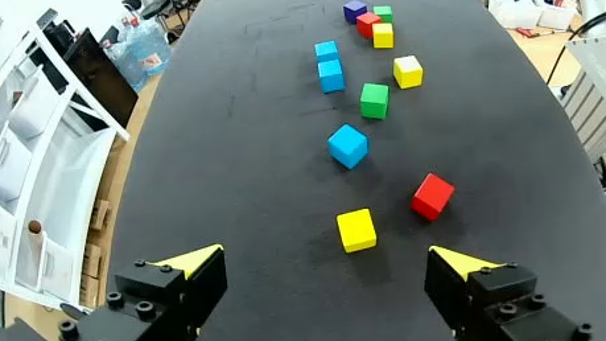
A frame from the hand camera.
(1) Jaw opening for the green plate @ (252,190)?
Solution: No green plate in view, so I can't say.
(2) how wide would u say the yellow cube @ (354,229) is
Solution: 1.2 inches
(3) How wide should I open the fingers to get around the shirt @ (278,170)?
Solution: I can't tell, because I don't see any shirt.
